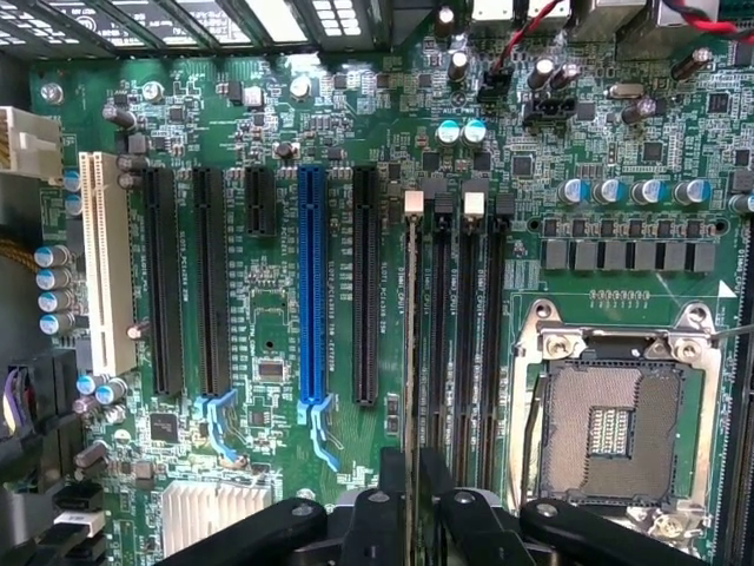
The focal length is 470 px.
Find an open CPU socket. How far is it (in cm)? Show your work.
Position in the image: (613, 425)
Endpoints: (512, 411), (714, 427)
Apparent span = sqrt((714 - 512)**2 + (427 - 411)**2) = 203 px
Real span ~ 7.7 cm
Depth = focal length * real span / apparent span = 470 * 7.7 / 203 = 17.8 cm
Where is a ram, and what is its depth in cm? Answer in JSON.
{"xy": [410, 342], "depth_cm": 17.7}
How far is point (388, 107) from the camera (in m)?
0.173
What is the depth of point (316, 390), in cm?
17.9
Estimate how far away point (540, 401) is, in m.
0.180
